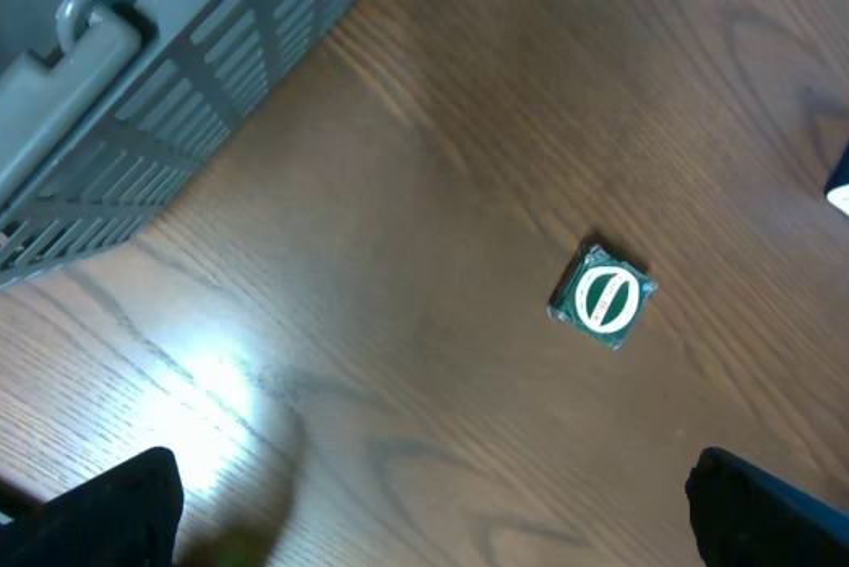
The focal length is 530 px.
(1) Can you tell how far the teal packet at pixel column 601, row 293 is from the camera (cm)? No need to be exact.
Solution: 41 cm
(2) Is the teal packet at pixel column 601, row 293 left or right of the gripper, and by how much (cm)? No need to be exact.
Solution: right by 13 cm
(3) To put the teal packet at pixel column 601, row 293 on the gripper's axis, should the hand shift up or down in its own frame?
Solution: down
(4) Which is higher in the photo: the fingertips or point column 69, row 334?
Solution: point column 69, row 334
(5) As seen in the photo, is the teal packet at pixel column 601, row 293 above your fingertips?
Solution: yes
